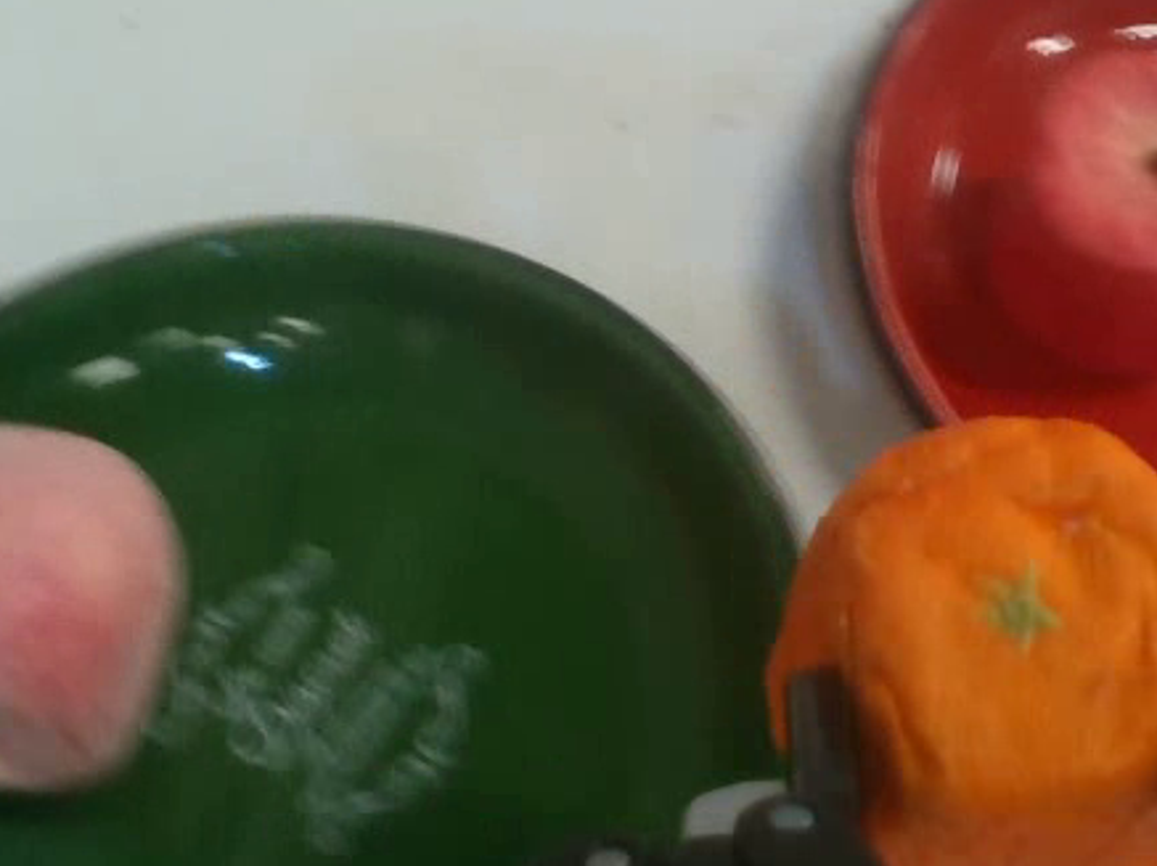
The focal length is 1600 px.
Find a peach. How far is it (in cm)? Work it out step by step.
Pixel: (17, 607)
Opposite edges: (37, 430), (37, 790)
Apparent size = 790 - 430 = 360 px
Actual size: about 7.1 cm
Depth = focal length * actual size / apparent size = 1600 * 7.1 / 360 = 31.6 cm
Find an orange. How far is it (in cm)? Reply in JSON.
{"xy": [1012, 647], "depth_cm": 17.4}
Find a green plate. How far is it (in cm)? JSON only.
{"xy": [520, 501], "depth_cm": 37.6}
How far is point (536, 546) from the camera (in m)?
0.37
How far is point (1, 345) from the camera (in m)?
0.35
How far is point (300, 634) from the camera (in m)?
0.36
